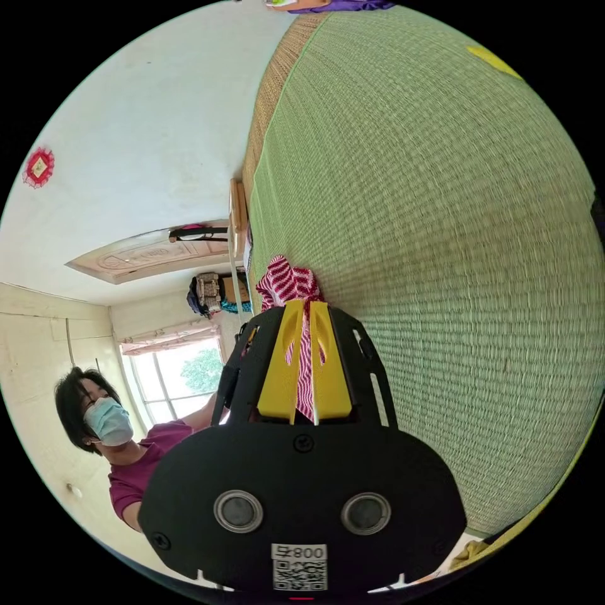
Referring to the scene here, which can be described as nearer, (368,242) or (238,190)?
(368,242)

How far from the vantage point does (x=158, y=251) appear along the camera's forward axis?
146.2 cm

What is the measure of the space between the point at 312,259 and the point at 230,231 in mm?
1096

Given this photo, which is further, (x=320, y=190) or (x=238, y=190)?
(x=238, y=190)

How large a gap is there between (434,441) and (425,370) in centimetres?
7.8

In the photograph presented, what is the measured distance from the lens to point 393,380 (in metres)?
0.162

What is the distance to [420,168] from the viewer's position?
9.1 cm

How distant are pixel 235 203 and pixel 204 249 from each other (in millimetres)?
1376

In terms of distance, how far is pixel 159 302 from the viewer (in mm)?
2707

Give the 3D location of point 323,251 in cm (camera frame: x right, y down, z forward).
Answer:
(2.7, -8.1, 25.1)

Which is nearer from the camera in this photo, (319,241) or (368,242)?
(368,242)

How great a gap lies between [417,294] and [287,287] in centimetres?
30.3

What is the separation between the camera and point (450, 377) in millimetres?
102

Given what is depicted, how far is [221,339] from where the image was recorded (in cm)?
316.6

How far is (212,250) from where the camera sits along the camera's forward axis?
6.385ft

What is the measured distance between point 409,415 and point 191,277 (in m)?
3.033

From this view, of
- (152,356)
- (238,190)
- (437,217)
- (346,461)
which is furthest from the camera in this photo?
(152,356)

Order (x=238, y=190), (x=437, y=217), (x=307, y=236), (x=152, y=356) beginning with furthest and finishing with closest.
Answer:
(x=152, y=356), (x=238, y=190), (x=307, y=236), (x=437, y=217)

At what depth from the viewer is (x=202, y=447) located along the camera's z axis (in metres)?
0.039

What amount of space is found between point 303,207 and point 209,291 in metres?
2.484

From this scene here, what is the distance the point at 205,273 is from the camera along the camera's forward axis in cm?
237.8

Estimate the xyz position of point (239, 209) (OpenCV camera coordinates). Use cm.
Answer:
(-33.3, -49.6, 78.4)

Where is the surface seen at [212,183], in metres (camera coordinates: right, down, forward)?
(-0.542, -0.722, 0.802)
